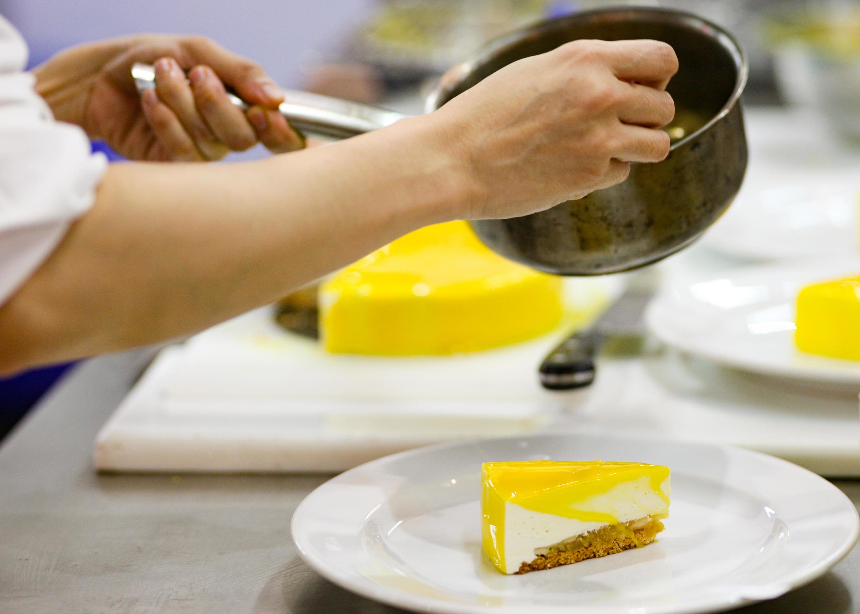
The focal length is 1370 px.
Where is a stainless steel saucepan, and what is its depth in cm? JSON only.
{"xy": [648, 187], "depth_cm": 68.1}
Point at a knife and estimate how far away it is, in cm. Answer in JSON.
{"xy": [592, 336], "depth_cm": 83.4}
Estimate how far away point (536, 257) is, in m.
0.71
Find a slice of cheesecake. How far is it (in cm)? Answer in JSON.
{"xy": [568, 511], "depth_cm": 61.9}
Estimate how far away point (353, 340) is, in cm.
88.6
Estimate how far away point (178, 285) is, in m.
0.55
